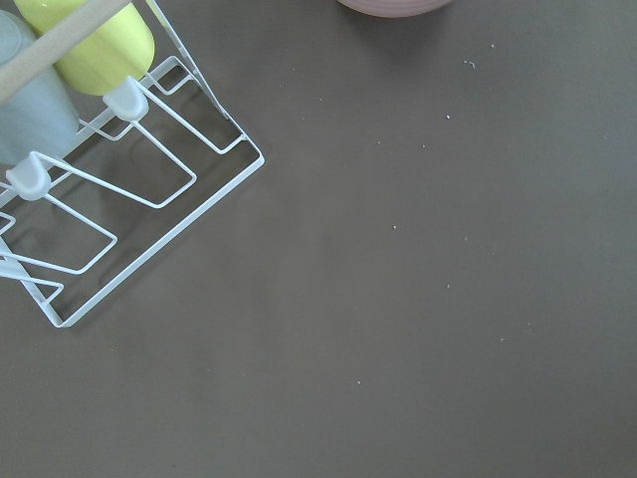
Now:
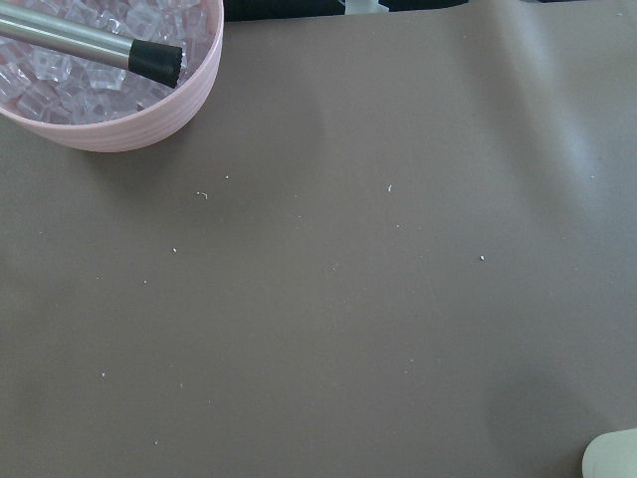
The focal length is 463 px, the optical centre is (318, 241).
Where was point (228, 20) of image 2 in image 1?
out of view
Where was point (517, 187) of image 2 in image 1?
out of view
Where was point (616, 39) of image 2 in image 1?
out of view
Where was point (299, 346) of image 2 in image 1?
[574, 208]
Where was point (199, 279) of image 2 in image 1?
[474, 145]
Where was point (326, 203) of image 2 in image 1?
[595, 73]
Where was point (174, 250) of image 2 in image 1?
[448, 117]
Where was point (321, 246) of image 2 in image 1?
[592, 115]
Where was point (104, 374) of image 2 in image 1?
[395, 227]
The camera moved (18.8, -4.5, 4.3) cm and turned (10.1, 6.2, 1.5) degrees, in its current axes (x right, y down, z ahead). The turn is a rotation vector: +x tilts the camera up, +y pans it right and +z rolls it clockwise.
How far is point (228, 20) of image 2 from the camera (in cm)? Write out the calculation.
Same point in image 1: out of view, so can't triangulate
Estimated depth ≈ 47.1 cm
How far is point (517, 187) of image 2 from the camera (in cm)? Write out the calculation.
Same point in image 1: out of view, so can't triangulate
Estimated depth ≈ 42.3 cm
